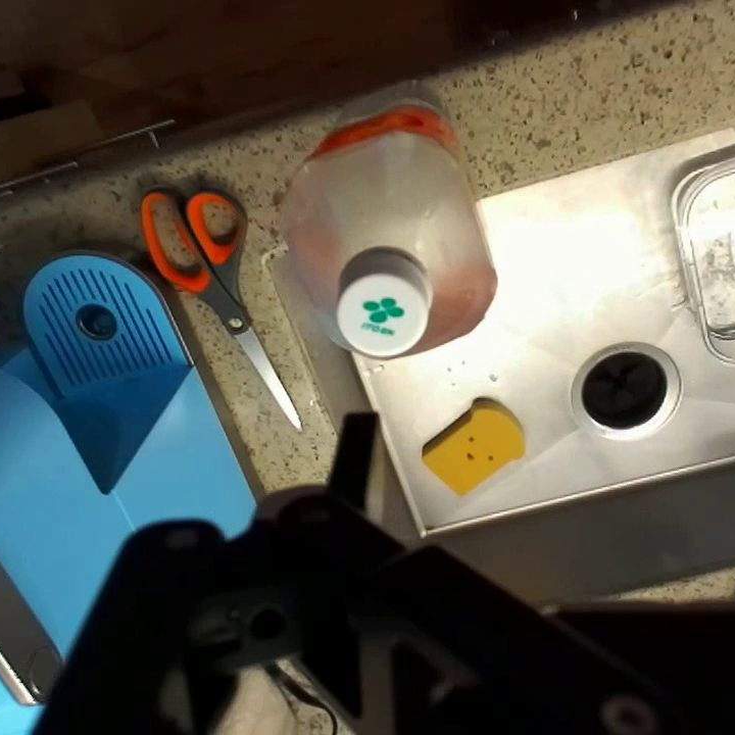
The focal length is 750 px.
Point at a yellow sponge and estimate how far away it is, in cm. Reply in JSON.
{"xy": [478, 445], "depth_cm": 77.5}
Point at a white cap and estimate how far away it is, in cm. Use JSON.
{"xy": [383, 309], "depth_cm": 23.7}
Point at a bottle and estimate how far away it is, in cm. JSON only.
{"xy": [383, 231], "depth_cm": 26.1}
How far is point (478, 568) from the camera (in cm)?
77.9
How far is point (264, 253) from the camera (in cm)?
53.0
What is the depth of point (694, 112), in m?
0.510
